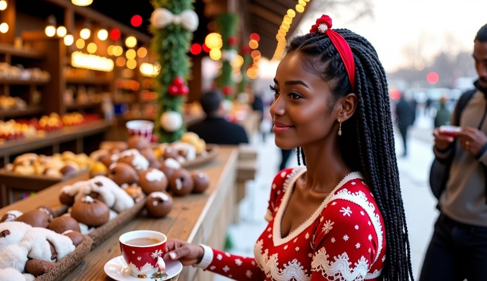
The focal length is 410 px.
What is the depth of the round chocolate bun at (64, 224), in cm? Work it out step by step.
Edges: (47, 226), (78, 224)
True span: about 9.3 cm
Span in the image = sqrt((78 - 47)^2 + (226 - 224)^2) = 31 px
Distance = focal length * true span / span in the image = 410 * 9.3 / 31 = 123.0 cm
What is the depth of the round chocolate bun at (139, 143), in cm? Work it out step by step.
Edges: (127, 141), (150, 145)
True span: about 12.7 cm
Span in the image = sqrt((150 - 127)^2 + (145 - 141)^2) = 23 px
Distance = focal length * true span / span in the image = 410 * 12.7 / 23 = 226.4 cm
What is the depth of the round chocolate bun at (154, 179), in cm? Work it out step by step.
Edges: (138, 181), (168, 181)
True span: about 12.6 cm
Span in the image = 168 - 138 = 30 px
Distance = focal length * true span / span in the image = 410 * 12.6 / 30 = 172.2 cm
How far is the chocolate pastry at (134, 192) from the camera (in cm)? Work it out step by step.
Edges: (129, 185), (141, 200)
True span: about 7.8 cm
Span in the image = sqrt((141 - 129)^2 + (200 - 185)^2) = 19 px
Distance = focal length * true span / span in the image = 410 * 7.8 / 19 = 168.3 cm
